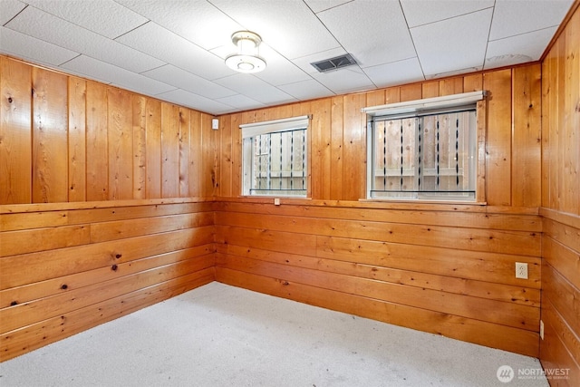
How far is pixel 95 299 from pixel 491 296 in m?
3.41

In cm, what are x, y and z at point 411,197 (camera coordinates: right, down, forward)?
(118, 3, 278)

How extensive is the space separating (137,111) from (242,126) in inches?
47.5

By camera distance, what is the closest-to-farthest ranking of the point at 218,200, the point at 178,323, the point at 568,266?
the point at 568,266, the point at 178,323, the point at 218,200

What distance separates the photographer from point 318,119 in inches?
124

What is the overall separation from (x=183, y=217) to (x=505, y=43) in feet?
11.1

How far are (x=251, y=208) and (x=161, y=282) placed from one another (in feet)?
4.27

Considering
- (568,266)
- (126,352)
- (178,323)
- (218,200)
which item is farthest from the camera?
(218,200)

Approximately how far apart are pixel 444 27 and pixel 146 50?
197cm

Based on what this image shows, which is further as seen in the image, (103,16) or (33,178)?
(33,178)

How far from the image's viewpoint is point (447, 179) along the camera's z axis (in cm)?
265

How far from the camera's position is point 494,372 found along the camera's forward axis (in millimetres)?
2006

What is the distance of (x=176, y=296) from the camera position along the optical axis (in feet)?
10.9

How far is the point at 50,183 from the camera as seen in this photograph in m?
2.36

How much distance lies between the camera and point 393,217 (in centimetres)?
271

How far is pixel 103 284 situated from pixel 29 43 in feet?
6.56

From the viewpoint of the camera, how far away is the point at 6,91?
83.4 inches

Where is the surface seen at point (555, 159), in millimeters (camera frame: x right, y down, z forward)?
(1749, -221, 1897)

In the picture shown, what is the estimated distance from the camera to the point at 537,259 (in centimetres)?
219

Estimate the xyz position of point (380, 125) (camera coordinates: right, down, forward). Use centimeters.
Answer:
(92, -69, 294)

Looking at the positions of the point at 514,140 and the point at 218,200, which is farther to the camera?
the point at 218,200

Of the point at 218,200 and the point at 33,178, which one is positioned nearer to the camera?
the point at 33,178

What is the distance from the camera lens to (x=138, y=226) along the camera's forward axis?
117 inches
